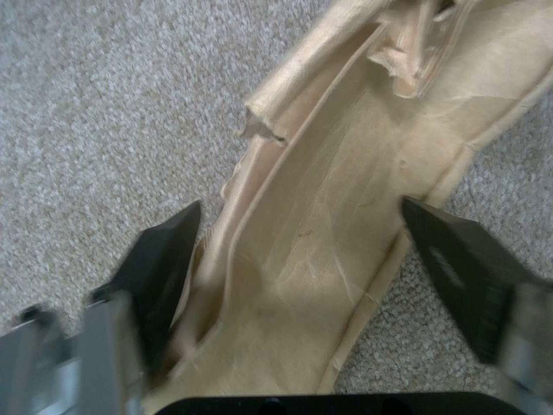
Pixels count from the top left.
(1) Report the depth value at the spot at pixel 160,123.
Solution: That's 14.9 centimeters.
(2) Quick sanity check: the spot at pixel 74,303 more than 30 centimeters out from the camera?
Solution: No.
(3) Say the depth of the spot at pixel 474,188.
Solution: I'd say 13.8 centimeters.
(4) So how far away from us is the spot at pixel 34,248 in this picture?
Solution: 15.6 centimeters, roughly.
